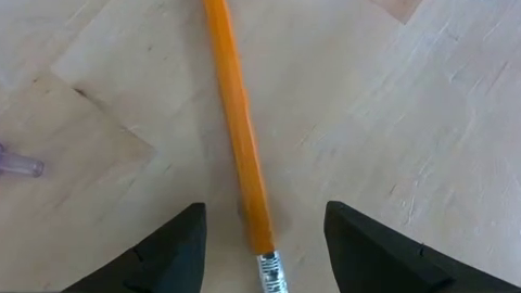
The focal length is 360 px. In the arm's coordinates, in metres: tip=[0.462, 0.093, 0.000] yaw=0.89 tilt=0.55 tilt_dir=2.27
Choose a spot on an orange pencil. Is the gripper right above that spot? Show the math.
Orange pencil: pixel (233, 91)
Spot straight below the gripper: (272, 222)
Gap right in the picture ≈ -0.013 m
Gap up in the picture ≈ 0.043 m
Picture right, in the arm's axes = (cos(yaw), sin(yaw)) = (cos(0.89), sin(0.89)) = (0.629, 0.777)
Picture up, in the arm's axes = (-sin(yaw), cos(yaw)) = (-0.777, 0.629)
Move = gap right × picture right + gap up × picture up = -0.013 × (0.629, 0.777) + 0.043 × (-0.777, 0.629) = (-0.042, 0.017) m
New position = tip + move = (0.462, 0.093) + (-0.042, 0.017) = (0.420, 0.110) m
Length of the move = √((-0.042)² + 0.017²) = 0.045 m
Lined up (within 0.02 m)? 0.045 ≥ 0.02, so no
